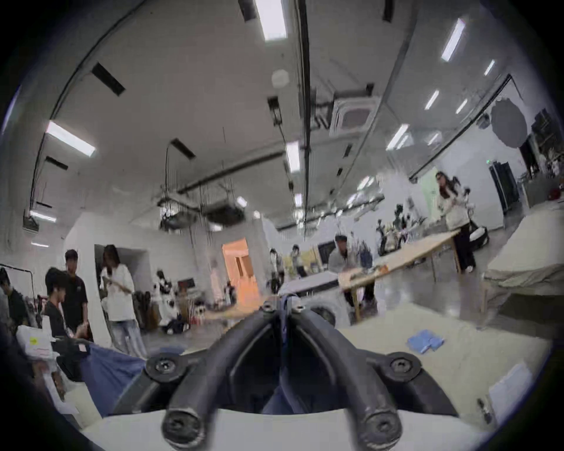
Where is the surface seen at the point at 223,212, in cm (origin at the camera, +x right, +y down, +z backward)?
(-206.1, -46.2, -562.8)

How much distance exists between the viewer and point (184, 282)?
4785 mm

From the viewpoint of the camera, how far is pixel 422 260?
315.0 centimetres

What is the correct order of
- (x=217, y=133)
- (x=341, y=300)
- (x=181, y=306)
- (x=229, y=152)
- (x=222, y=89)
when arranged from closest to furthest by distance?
(x=341, y=300)
(x=222, y=89)
(x=181, y=306)
(x=217, y=133)
(x=229, y=152)

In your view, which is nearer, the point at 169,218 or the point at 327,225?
the point at 169,218

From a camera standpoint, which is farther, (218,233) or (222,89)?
(218,233)

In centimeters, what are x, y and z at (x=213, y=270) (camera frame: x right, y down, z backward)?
(-272.5, 181.3, -618.3)

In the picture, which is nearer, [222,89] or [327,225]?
[222,89]

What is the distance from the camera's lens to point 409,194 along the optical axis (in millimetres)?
5248

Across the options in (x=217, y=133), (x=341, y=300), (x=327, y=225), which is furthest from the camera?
(x=327, y=225)

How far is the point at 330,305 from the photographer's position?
4.554ft

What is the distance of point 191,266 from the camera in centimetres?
583.1

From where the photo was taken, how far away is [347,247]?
268.1 centimetres

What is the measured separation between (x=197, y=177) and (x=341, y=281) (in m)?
6.77

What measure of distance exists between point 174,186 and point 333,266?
22.803 ft

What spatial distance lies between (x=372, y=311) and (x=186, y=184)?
7569 millimetres

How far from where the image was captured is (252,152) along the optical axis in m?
5.92

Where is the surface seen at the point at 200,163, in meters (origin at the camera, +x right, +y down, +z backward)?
(-3.104, -2.364, -5.623)

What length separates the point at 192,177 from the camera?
6.15 m

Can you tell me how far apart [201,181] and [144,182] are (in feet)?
11.78

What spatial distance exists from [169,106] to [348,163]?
344.96 inches

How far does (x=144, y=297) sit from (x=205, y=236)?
343.1 cm

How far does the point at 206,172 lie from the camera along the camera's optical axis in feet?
20.40
